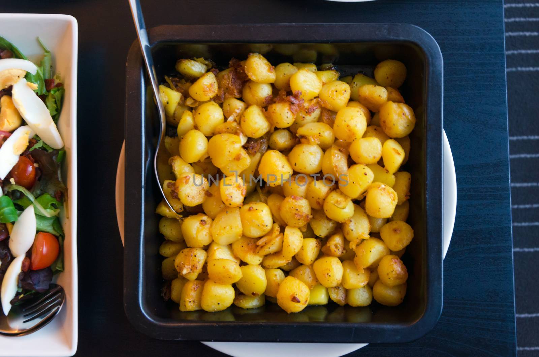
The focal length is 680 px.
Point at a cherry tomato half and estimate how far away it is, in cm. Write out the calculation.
Pixel: (44, 251)
Edge pixels: (37, 269), (50, 233)
Apparent size = sqrt((50 - 37)^2 + (269 - 233)^2) = 38 px
Actual size ≈ 2.8 cm
Distance from the camera = focal length * actual size / apparent size = 680 * 2.8 / 38 = 50.1 cm
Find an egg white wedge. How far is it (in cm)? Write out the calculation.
Pixel: (35, 114)
Edge pixels: (15, 83), (59, 148)
Apparent size = sqrt((59 - 15)^2 + (148 - 83)^2) = 78 px
Actual size ≈ 5.8 cm
Distance from the camera = focal length * actual size / apparent size = 680 * 5.8 / 78 = 50.6 cm
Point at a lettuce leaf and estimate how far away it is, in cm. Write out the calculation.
Pixel: (36, 201)
Edge pixels: (6, 188), (59, 212)
Apparent size = sqrt((59 - 6)^2 + (212 - 188)^2) = 58 px
Actual size ≈ 4.3 cm
Distance from the camera = focal length * actual size / apparent size = 680 * 4.3 / 58 = 50.4 cm
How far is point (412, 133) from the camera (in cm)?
48.1
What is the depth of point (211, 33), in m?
0.463
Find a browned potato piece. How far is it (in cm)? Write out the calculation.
Pixel: (357, 225)
Edge pixels: (352, 241), (361, 207)
Apparent size = sqrt((361 - 352)^2 + (241 - 207)^2) = 35 px
Actual size ≈ 2.4 cm
Distance from the camera = focal length * actual size / apparent size = 680 * 2.4 / 35 = 46.6 cm
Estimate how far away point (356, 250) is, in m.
0.479
